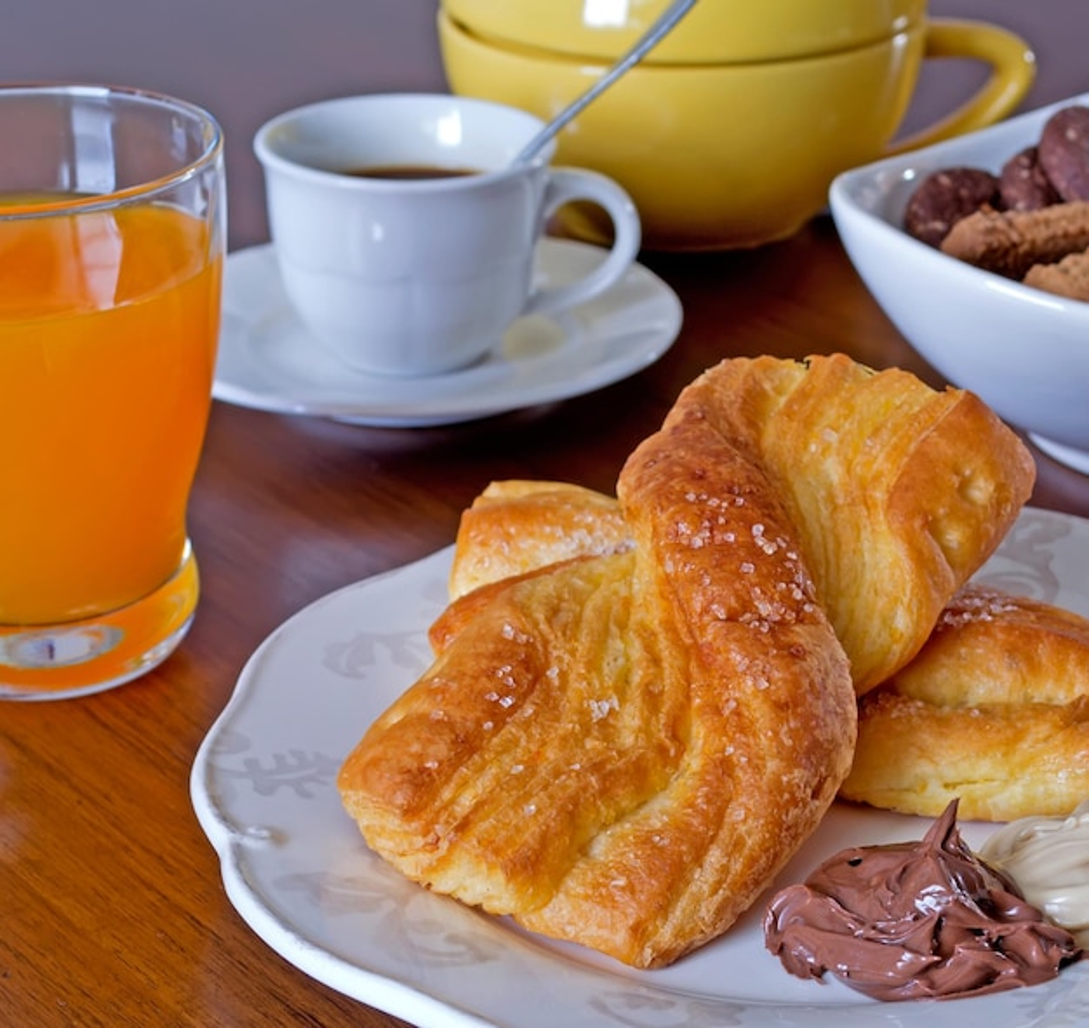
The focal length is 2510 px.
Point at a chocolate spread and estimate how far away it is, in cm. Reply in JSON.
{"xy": [914, 922], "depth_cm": 43.8}
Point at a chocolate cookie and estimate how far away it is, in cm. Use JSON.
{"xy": [948, 200], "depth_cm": 62.7}
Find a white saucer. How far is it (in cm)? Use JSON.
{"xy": [446, 399], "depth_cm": 60.2}
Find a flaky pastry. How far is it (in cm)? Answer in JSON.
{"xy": [682, 654], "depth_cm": 47.1}
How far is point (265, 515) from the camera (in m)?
0.580
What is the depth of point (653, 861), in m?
0.443
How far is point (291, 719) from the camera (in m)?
0.486
